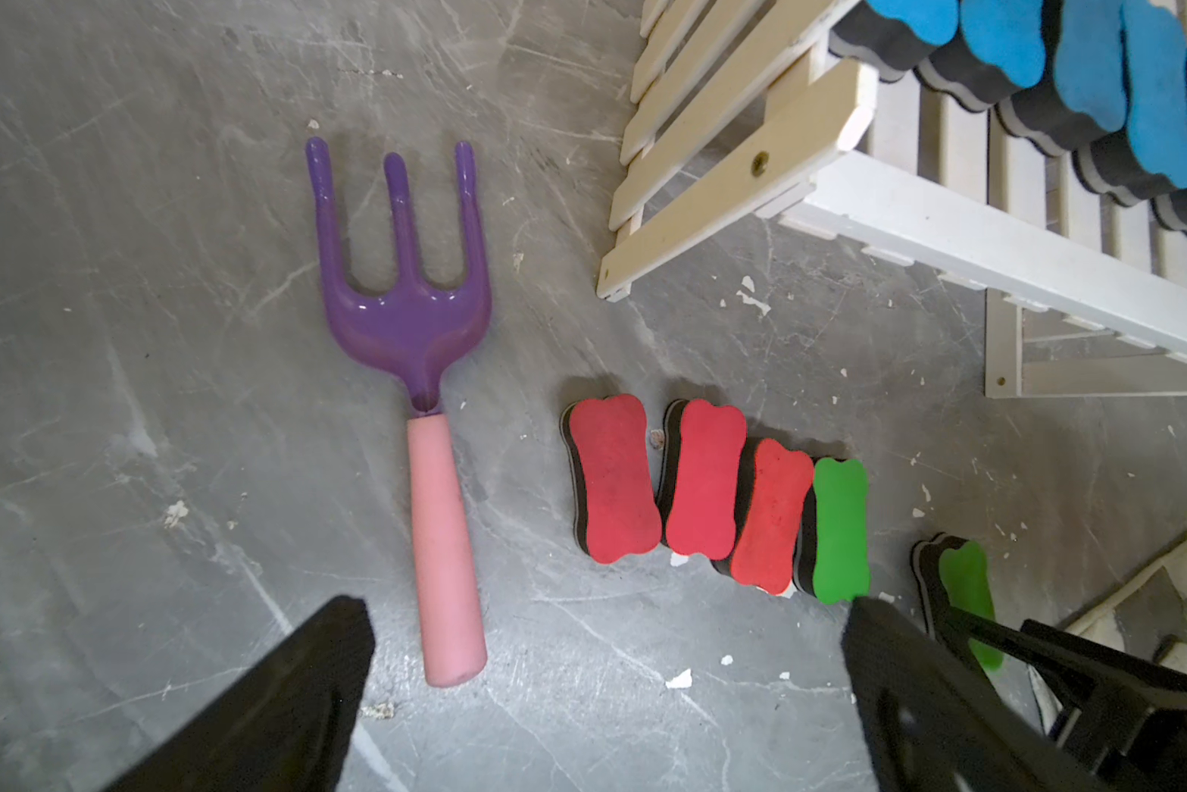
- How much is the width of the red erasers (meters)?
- Looks like 0.037 meters.
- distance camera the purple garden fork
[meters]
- About 0.227 meters.
